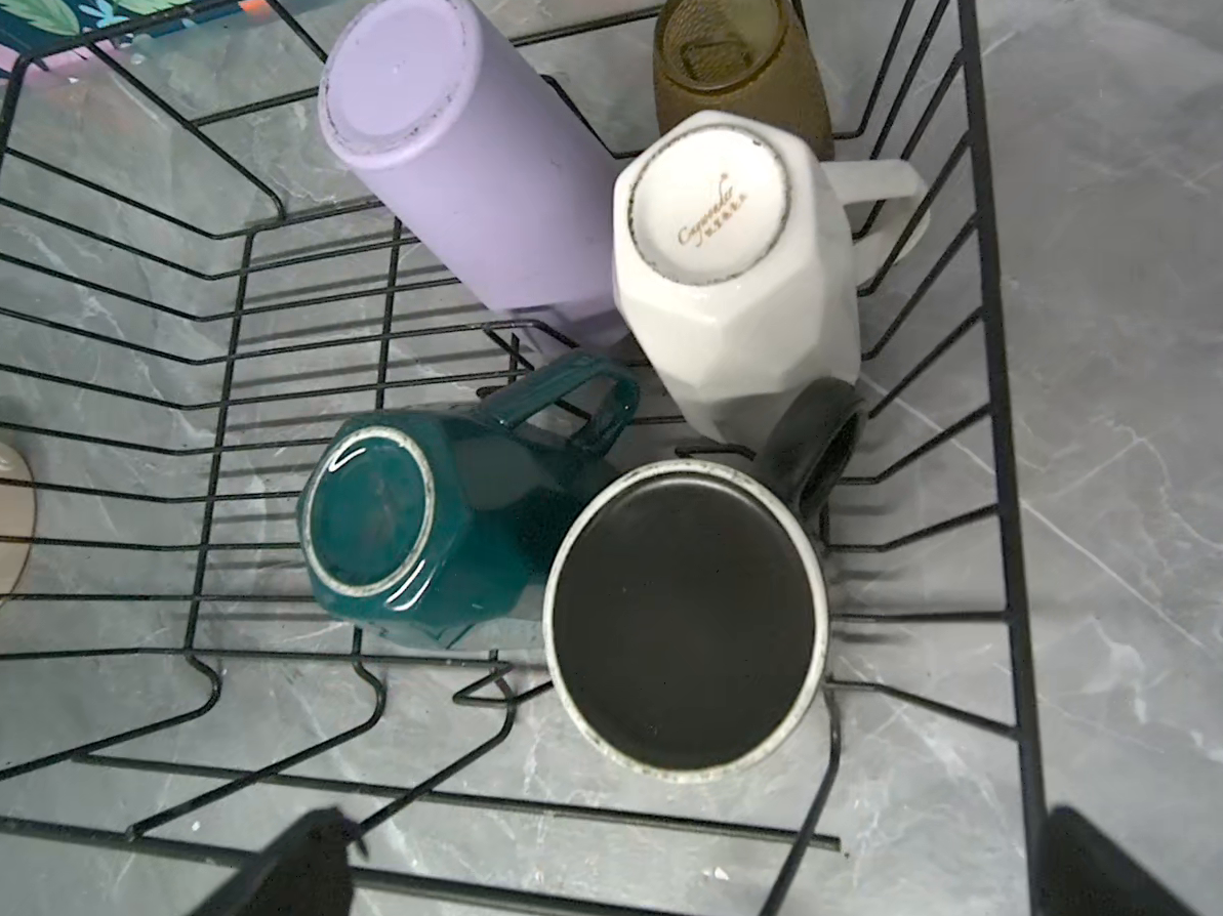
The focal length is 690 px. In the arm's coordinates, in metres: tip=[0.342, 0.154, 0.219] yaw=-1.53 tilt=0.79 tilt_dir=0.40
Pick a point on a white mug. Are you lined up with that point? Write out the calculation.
White mug: pixel (744, 267)
Spot straight below the gripper: (789, 751)
Offset right in the picture ≈ -0.003 m
Offset up in the picture ≈ 0.115 m
Picture right, in the arm's axes = (cos(yaw), sin(yaw)) = (cos(-1.53), sin(-1.53)) = (0.041, -0.999)
Picture up, in the arm's axes = (-sin(yaw), cos(yaw)) = (0.999, 0.041)
Move = offset right · picture right + offset up · picture up = -0.003 · (0.041, -0.999) + 0.115 · (0.999, 0.041) = (0.115, 0.008) m
Target = tip + move = (0.342, 0.154) + (0.115, 0.008) = (0.457, 0.162) m
Distance to move = √(0.115² + 0.008²) = 0.115 m
Lined up (within 0.02 m)? 0.115 ≥ 0.02, so no
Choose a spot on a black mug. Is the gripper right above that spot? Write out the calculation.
Black mug: pixel (683, 605)
Spot straight below the gripper: (789, 751)
Offset right in the picture ≈ -0.028 m
Offset up in the picture ≈ 0.034 m
Picture right, in the arm's axes = (cos(yaw), sin(yaw)) = (cos(-1.53), sin(-1.53)) = (0.041, -0.999)
Picture up, in the arm's axes = (-sin(yaw), cos(yaw)) = (0.999, 0.041)
Move = offset right · picture right + offset up · picture up = -0.028 · (0.041, -0.999) + 0.034 · (0.999, 0.041) = (0.033, 0.029) m
Target = tip + move = (0.342, 0.154) + (0.033, 0.029) = (0.375, 0.183) m
Distance to move = √(0.033² + 0.029²) = 0.044 m
Lined up (within 0.02 m)? 0.044 ≥ 0.02, so no
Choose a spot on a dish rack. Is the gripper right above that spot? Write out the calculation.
Dish rack: pixel (314, 288)
Spot straight below the gripper: (789, 751)
Offset right in the picture ≈ -0.298 m
Offset up in the picture ≈ 0.219 m
Picture right, in the arm's axes = (cos(yaw), sin(yaw)) = (cos(-1.53), sin(-1.53)) = (0.041, -0.999)
Picture up, in the arm's axes = (-sin(yaw), cos(yaw)) = (0.999, 0.041)
Move = offset right · picture right + offset up · picture up = -0.298 · (0.041, -0.999) + 0.219 · (0.999, 0.041) = (0.207, 0.307) m
Target = tip + move = (0.342, 0.154) + (0.207, 0.307) = (0.549, 0.461) m
Distance to move = √(0.207² + 0.307²) = 0.370 m
Lined up (within 0.02 m)? 0.370 ≥ 0.02, so no
